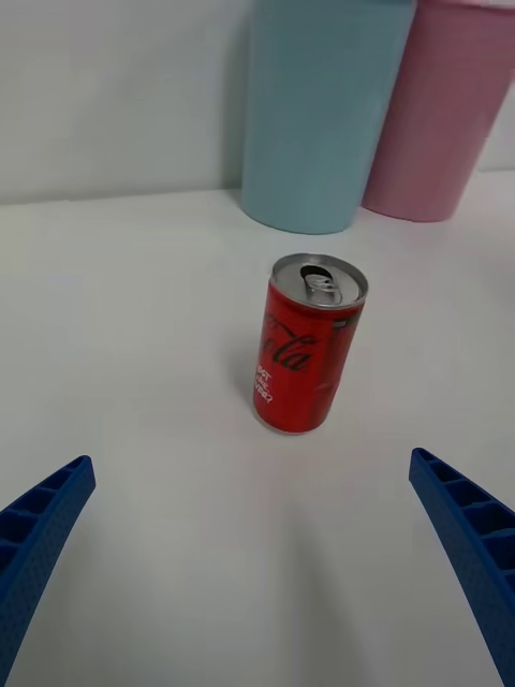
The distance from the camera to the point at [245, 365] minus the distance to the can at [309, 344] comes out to nine centimetres.
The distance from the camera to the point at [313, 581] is twenty centimetres.
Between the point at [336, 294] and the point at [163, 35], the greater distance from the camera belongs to the point at [163, 35].
